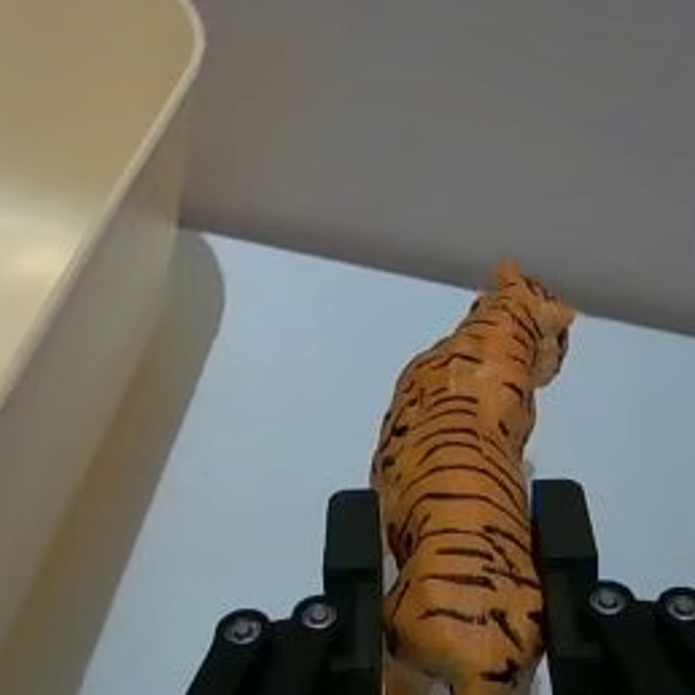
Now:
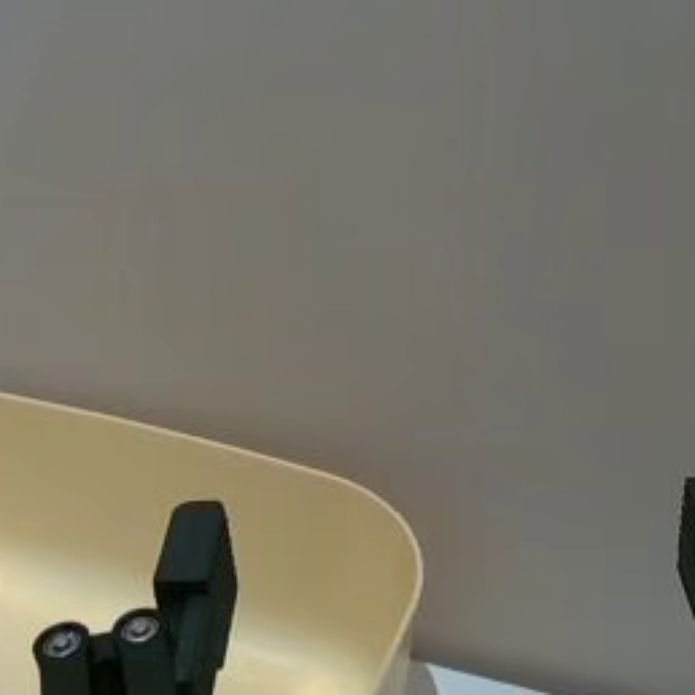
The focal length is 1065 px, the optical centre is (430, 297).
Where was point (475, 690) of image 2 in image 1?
[265, 261]
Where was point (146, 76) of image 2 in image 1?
out of view
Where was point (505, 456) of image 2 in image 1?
out of view
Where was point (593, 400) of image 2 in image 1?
out of view
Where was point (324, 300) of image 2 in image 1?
out of view
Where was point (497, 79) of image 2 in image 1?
out of view
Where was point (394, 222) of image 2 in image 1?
out of view
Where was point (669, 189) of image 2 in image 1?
out of view
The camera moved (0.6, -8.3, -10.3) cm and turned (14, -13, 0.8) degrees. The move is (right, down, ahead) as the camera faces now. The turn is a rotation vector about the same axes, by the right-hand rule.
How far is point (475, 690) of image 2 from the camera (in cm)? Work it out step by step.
Same point in image 1: (265, 261)
Lens distortion: small
With the camera's turn undone = (265, 261) rotated by (-14, 13, -0.8) degrees = (510, 526)
Disparity in y = 526 - 690 = -164 px
Pixels from centre = 526 - 297 = 229 px
Depth = (focal length * move down - pixels from centre * move ahead) / disparity = (1065 * (-8.3) - 229 * (-10.3)) / (-164) = (-8839.5 - (-2358.7)) / (-164) = -6480.8 / (-164) = 39.5 cm
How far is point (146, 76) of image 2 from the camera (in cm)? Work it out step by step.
Same point in image 1: out of view, so can't triangulate
Estimated depth: about 32.2 cm
